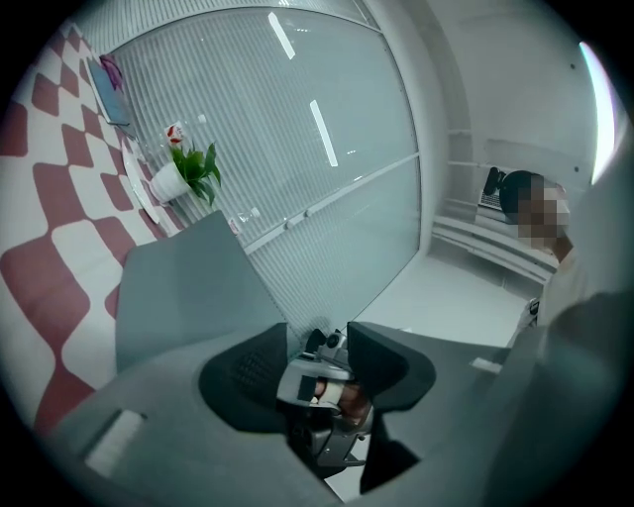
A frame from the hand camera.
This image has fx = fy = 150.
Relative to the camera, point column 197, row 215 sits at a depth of 44.7 cm.
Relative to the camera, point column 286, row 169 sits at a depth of 56.5 cm.
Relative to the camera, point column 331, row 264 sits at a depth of 89.1 cm.
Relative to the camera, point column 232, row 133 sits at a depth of 40.8 cm.
